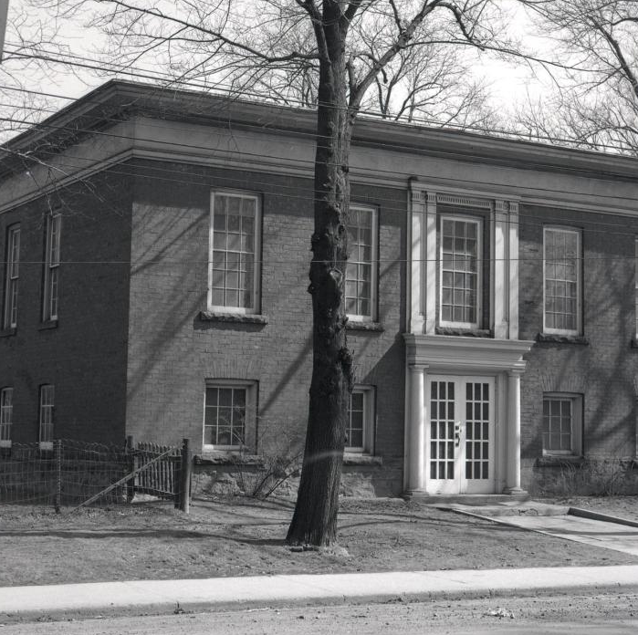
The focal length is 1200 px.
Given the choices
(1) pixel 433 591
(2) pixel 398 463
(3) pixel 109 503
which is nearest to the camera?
(1) pixel 433 591

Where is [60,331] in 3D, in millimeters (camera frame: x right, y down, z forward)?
(-5505, 297, 25927)

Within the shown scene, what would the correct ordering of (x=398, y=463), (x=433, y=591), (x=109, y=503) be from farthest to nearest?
(x=398, y=463)
(x=109, y=503)
(x=433, y=591)

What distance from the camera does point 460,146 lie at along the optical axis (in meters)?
25.8

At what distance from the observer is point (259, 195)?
24.2m

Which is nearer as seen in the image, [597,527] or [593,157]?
[597,527]

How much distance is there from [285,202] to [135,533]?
877 cm

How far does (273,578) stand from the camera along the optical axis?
50.1ft

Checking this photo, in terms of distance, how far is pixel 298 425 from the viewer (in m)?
24.2

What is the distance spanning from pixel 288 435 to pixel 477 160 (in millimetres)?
7374

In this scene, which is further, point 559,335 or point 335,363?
point 559,335

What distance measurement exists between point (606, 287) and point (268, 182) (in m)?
8.80

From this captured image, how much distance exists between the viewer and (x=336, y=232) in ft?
57.5

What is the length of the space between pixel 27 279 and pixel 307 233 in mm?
7366

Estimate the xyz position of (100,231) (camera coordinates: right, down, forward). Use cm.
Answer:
(-437, -173, 2427)

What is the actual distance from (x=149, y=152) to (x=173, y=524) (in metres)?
7.47

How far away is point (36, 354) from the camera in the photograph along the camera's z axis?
27.2m

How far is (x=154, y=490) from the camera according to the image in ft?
69.8

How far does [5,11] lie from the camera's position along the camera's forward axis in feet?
13.9

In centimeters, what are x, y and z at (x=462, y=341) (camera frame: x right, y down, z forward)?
(305, 51, 2550)

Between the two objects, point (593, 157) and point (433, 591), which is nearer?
point (433, 591)

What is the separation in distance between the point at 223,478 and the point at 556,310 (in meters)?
9.05

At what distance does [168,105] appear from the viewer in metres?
22.7
